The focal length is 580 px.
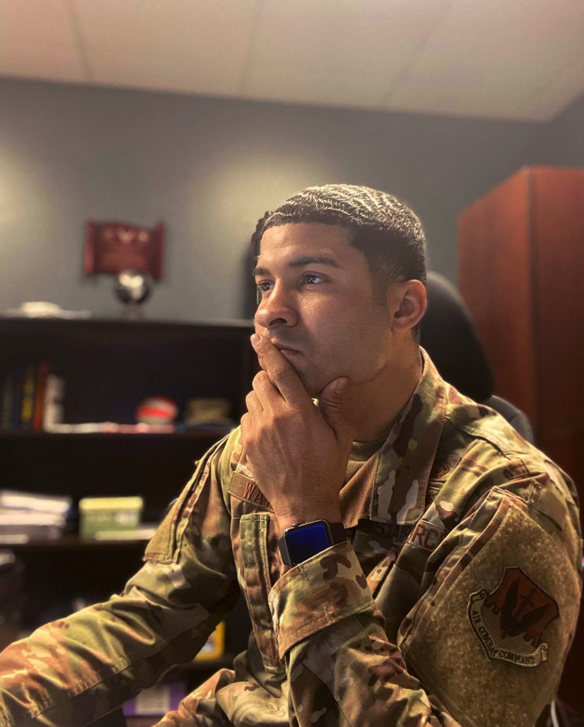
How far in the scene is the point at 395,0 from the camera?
122 centimetres

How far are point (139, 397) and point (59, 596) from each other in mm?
689

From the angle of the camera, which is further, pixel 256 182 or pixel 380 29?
pixel 380 29

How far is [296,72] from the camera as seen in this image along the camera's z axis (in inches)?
52.7

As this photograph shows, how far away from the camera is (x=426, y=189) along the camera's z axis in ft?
4.17

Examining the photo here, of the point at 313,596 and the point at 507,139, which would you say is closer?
the point at 313,596

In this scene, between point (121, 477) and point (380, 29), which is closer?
point (380, 29)

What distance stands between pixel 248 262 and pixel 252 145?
58 cm

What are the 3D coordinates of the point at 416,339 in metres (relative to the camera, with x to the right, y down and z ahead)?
(0.13, -0.03, 0.63)

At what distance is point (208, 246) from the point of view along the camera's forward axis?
144 cm

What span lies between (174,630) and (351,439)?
1.16 feet

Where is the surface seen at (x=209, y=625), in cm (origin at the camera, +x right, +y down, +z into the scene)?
(-10, 33, 74)

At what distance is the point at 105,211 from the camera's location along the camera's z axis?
1.89 metres

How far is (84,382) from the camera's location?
5.13ft

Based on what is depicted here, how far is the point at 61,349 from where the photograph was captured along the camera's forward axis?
1618 millimetres

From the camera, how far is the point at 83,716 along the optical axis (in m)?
0.62

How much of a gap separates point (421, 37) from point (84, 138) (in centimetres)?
89

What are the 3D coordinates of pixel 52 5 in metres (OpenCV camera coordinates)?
(-0.35, -0.52, 0.85)

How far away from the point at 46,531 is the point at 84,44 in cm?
109

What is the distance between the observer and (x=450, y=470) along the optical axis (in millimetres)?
599

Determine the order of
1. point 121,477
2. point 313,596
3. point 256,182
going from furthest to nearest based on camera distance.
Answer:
point 121,477, point 256,182, point 313,596

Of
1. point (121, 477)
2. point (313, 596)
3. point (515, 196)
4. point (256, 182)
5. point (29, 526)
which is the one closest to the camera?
point (313, 596)

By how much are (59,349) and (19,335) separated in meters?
0.12
